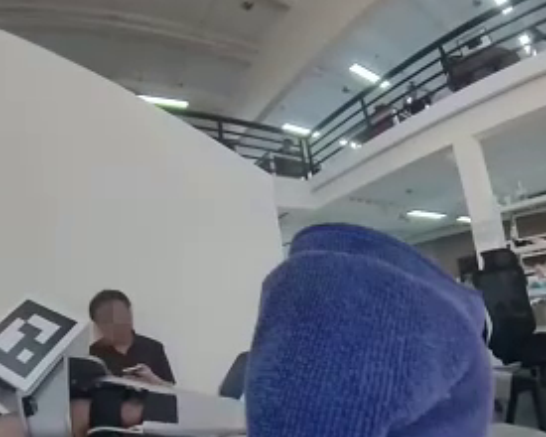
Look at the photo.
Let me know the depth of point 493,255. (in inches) That's 71.0 inches.
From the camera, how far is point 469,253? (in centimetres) The depth is 623.4 centimetres.
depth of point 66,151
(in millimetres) Depth: 1633 millimetres.
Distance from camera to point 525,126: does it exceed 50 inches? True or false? True.
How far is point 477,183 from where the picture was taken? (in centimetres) Estimated at 248.0 centimetres.
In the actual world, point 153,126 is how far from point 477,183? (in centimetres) Looks like 273.4 centimetres.
